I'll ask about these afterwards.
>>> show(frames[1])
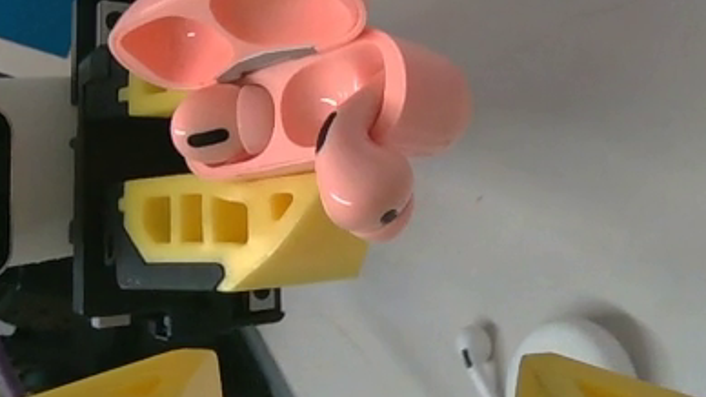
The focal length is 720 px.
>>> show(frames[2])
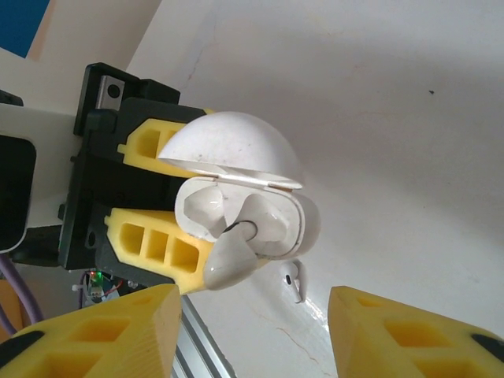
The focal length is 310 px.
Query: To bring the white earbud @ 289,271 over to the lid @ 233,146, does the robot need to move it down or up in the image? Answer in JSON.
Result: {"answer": "up"}
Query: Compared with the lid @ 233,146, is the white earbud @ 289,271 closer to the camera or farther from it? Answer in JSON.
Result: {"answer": "farther"}
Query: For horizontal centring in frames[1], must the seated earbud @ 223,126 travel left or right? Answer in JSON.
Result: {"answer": "right"}
